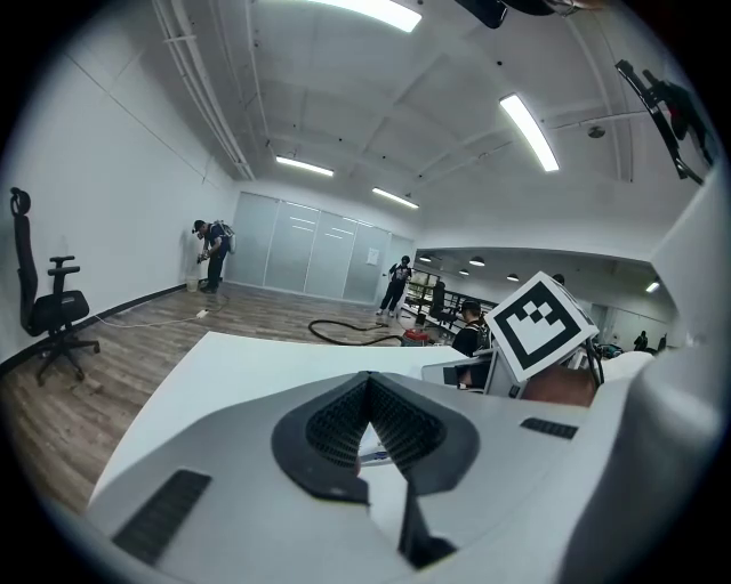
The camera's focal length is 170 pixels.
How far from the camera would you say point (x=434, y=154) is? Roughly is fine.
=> 9 feet
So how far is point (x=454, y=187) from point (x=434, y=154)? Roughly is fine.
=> 4 feet
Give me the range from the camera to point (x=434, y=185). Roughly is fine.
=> 12 feet
